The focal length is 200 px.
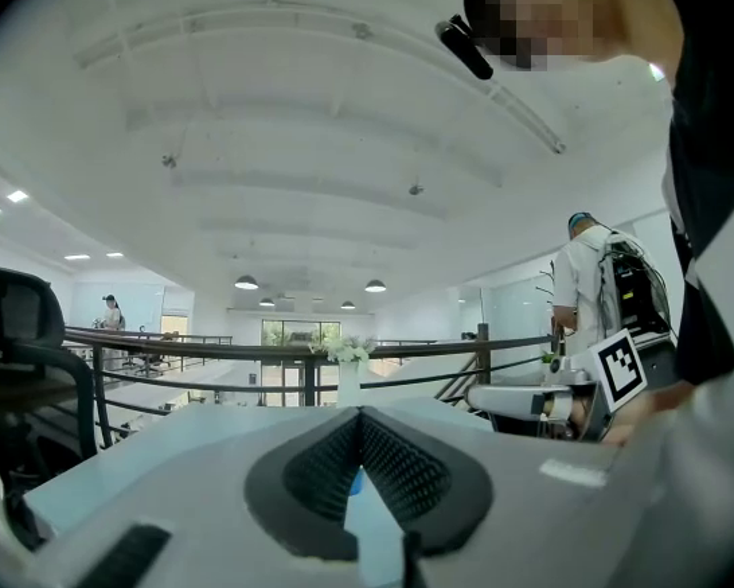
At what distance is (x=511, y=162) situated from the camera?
266.7 centimetres

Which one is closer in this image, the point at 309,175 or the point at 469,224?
the point at 309,175

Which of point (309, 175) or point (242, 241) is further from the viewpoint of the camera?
point (242, 241)

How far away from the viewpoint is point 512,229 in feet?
11.717

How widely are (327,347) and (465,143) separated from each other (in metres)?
3.413

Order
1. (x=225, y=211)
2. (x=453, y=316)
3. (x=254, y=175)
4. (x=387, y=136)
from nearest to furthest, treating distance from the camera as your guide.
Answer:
(x=387, y=136) < (x=254, y=175) < (x=225, y=211) < (x=453, y=316)

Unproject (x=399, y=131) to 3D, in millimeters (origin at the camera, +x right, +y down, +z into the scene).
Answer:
(466, -2228, 2395)

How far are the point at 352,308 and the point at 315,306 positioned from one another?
1296 millimetres

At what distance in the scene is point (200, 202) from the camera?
3379 millimetres

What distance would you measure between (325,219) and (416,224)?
2.145 m

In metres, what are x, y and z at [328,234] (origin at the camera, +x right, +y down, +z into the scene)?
(-0.968, -1.528, 5.079)

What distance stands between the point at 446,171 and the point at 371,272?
4.206m

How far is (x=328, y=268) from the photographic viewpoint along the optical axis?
6.601 meters

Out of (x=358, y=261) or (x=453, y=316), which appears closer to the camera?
(x=453, y=316)

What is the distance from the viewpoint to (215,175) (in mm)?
2846

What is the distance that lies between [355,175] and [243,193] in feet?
7.223

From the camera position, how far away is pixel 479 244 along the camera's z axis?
4.303 m

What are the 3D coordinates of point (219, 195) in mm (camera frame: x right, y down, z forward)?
(-2915, -2042, 3344)

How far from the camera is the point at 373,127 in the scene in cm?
232.1

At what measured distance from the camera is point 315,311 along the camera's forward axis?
672.3cm

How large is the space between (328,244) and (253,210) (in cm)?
213.0

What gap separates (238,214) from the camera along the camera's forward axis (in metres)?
4.033

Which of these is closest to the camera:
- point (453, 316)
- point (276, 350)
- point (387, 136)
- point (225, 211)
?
point (276, 350)
